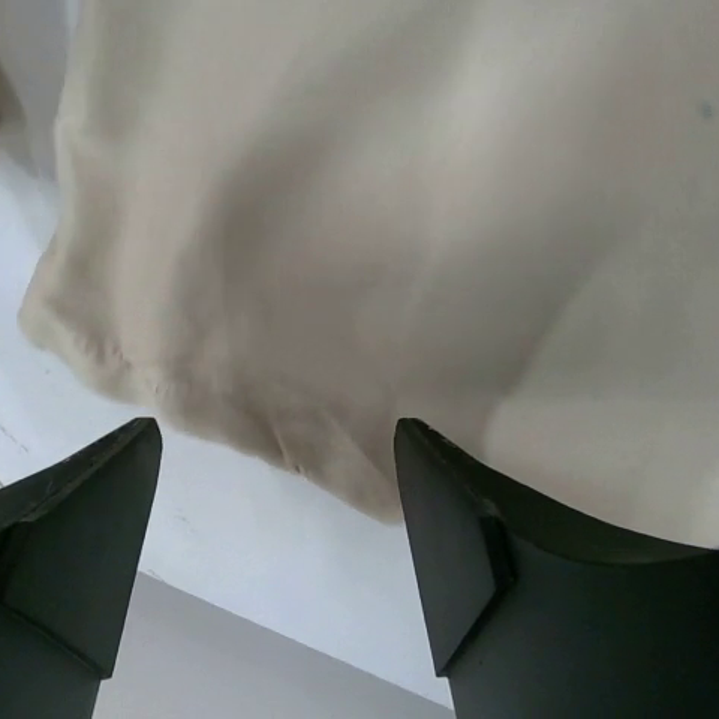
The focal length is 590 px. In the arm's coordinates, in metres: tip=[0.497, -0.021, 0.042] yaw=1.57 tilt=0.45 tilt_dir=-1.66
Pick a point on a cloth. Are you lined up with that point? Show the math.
Cloth: pixel (489, 220)
Where the gripper would land: (302, 388)
Offset right in the image ≈ 0.035 m
Offset up in the image ≈ 0.061 m
Image right, in the arm's axes = (cos(yaw), sin(yaw)) = (cos(1.57), sin(1.57)) = (0.001, 1.000)
Image up, in the arm's axes = (-sin(yaw), cos(yaw)) = (-1.000, 0.001)
Move = offset right × image right + offset up × image up = 0.035 × (0.001, 1.000) + 0.061 × (-1.000, 0.001) = (-0.061, 0.035) m
New position = tip + move = (0.497, -0.021) + (-0.061, 0.035) = (0.436, 0.014) m
Distance to move = √((-0.061)² + 0.035²) = 0.070 m
Lined up (within 0.02 m)? 0.070 ≥ 0.02, so no
